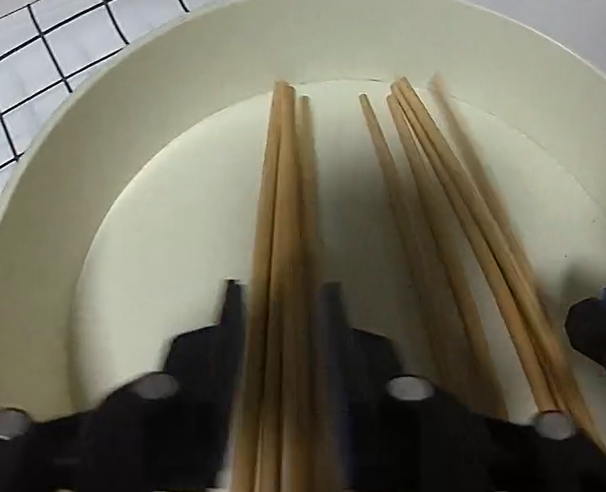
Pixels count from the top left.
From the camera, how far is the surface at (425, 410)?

It's 76 mm away.

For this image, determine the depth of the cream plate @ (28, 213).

Around 148 mm.

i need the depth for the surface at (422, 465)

65 mm.

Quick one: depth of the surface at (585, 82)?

Its depth is about 199 mm.

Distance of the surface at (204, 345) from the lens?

Around 97 mm.

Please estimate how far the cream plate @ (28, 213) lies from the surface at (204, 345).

The distance is about 95 mm.

